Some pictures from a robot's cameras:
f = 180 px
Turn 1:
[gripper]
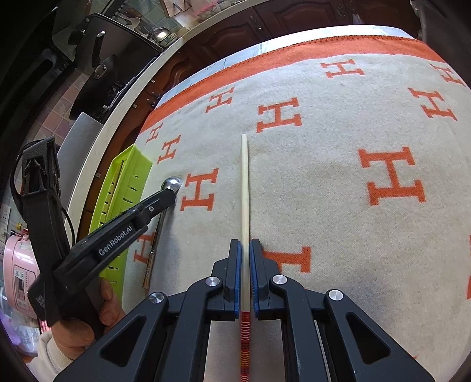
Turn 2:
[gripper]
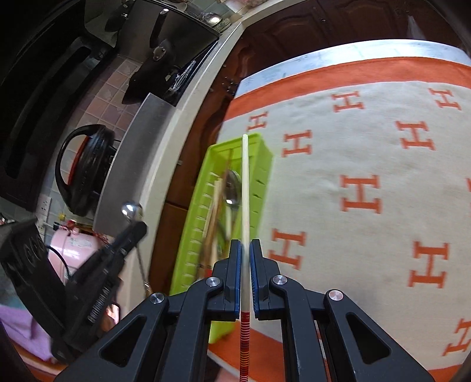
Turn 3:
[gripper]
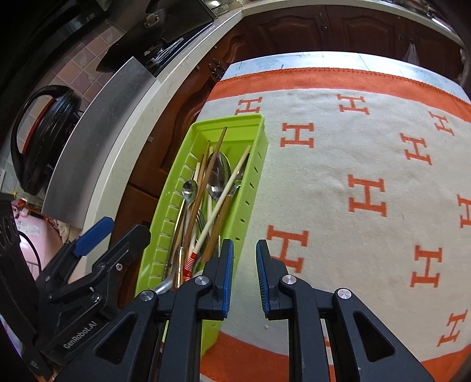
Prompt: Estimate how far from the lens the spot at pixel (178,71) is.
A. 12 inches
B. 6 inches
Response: A. 12 inches

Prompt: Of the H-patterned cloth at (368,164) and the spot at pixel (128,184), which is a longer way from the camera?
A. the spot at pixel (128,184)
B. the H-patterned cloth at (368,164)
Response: A. the spot at pixel (128,184)

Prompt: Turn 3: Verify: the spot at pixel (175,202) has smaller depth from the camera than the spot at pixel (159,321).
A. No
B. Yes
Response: A. No

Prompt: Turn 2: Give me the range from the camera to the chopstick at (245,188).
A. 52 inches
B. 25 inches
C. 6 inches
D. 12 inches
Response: C. 6 inches

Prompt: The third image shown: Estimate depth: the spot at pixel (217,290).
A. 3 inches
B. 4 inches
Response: A. 3 inches

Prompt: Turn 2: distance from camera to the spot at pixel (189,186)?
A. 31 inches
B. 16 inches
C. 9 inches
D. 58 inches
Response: B. 16 inches

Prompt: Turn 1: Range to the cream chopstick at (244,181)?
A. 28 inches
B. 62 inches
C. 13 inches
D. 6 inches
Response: D. 6 inches

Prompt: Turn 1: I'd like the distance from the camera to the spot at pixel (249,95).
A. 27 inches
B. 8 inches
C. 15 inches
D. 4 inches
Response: B. 8 inches

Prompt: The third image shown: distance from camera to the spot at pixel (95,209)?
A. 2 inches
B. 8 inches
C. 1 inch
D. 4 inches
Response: B. 8 inches

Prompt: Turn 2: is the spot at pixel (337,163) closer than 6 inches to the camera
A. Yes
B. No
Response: B. No

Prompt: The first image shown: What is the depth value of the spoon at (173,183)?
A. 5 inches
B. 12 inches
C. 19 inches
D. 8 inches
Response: D. 8 inches

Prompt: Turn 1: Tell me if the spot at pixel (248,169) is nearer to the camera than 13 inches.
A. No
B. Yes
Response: B. Yes

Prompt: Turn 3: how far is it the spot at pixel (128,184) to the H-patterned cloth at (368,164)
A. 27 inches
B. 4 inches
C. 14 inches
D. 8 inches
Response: C. 14 inches

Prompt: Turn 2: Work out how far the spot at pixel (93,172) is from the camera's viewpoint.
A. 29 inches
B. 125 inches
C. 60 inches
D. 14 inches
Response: D. 14 inches

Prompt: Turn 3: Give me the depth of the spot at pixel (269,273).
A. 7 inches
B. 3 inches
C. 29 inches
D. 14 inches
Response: B. 3 inches

